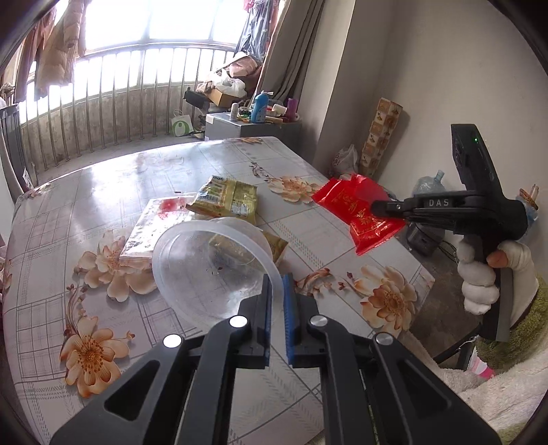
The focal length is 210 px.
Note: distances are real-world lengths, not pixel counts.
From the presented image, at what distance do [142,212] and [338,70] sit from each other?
4.718 feet

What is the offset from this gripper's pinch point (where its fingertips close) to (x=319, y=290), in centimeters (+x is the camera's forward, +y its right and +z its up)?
(9.8, 5.1, -3.4)

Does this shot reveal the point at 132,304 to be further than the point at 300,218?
No

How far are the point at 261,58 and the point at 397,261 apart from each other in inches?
74.39

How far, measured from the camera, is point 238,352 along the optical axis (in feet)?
0.21

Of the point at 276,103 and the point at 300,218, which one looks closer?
the point at 300,218

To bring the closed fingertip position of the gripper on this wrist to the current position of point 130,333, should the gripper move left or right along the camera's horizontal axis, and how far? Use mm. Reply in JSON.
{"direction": "left", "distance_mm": 132}

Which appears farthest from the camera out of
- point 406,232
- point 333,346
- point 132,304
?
point 406,232

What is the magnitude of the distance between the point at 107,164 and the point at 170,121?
197.2 centimetres

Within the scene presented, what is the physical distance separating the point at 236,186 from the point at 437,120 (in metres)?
1.71

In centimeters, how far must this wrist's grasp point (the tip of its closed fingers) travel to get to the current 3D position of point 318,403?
11.8

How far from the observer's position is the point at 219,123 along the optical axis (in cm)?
107.9

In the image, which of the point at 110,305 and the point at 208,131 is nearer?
the point at 110,305

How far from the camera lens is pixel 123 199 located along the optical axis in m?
0.28

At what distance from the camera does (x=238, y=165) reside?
43.0 cm

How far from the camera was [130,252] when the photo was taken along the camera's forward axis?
20.3cm

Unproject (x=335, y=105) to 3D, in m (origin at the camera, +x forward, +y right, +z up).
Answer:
(1.250, 0.432, 0.879)

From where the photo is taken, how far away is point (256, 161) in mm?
461

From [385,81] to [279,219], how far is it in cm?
183.7

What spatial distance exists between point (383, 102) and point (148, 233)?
5.480 ft

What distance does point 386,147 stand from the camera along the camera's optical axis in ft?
4.78

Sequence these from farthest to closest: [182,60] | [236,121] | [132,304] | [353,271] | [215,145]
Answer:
[182,60]
[236,121]
[215,145]
[353,271]
[132,304]

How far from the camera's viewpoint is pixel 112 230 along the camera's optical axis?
227mm

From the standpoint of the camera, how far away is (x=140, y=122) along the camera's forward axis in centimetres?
164.1

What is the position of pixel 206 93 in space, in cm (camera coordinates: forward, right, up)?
(145.0, -57.6, 116.1)

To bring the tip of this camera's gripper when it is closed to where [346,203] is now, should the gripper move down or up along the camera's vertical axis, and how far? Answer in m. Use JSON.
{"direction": "up", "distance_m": 0.068}

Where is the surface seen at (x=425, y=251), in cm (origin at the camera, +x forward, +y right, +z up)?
(107.5, 95.3, -13.3)
